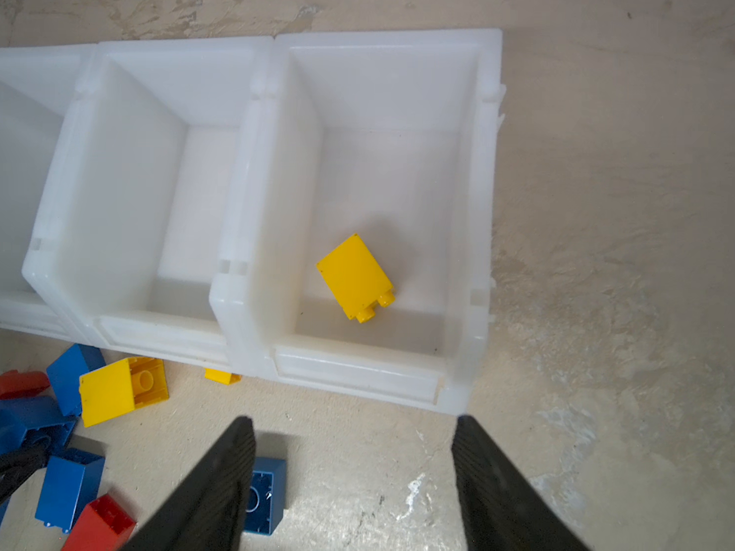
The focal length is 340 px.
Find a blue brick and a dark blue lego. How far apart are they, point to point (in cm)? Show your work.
Blue brick: at (74, 471), depth ≈ 23.1 cm
Dark blue lego: at (80, 360), depth ≈ 24.6 cm
Gap in the image plane ≈ 6.8 cm
Depth gap = 24.6 - 23.1 = 1.5 cm
Straight-line distance = sqrt(gap in the image plane^2 + depth gap^2) = sqrt(6.8^2 + 1.5^2) = 7.0 cm
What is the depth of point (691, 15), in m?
0.225
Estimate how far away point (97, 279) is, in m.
0.225
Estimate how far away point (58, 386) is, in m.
0.246
